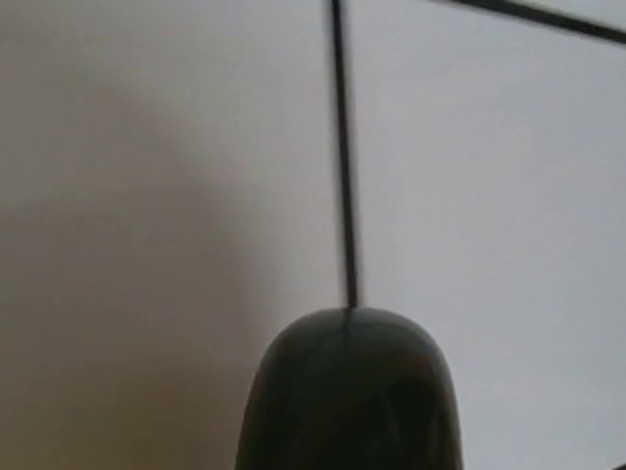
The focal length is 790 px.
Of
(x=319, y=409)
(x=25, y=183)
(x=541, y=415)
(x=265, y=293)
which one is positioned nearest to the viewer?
(x=319, y=409)

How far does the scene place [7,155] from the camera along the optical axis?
9.4cm

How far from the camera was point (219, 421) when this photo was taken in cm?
11.0

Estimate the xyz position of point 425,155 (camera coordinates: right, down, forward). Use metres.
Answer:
(0.020, -0.014, 0.139)

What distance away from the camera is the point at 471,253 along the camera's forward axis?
0.146m

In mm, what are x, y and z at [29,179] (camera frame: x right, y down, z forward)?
(-34, -7, 95)

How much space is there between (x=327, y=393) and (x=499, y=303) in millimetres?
89

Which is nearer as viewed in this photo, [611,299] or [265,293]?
[265,293]

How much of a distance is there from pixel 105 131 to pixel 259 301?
0.032m

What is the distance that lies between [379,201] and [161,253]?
0.041m

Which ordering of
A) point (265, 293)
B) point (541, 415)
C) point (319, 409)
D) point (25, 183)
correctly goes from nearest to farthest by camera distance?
1. point (319, 409)
2. point (25, 183)
3. point (265, 293)
4. point (541, 415)

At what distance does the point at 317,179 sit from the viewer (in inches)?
4.85

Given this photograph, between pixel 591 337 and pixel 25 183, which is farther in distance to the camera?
pixel 591 337

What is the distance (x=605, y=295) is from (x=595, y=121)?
0.039 m

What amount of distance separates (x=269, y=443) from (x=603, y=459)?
0.127 metres

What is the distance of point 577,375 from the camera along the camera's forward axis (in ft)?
0.546

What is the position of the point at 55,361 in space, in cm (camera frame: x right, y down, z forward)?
(-3.1, 1.5, 9.6)

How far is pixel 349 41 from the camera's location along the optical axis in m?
0.129

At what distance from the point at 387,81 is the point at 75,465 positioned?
0.078 m

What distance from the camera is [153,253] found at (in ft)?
0.345

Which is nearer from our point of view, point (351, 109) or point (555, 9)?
point (351, 109)

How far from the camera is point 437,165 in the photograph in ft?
0.463

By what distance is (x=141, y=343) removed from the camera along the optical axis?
10.3cm
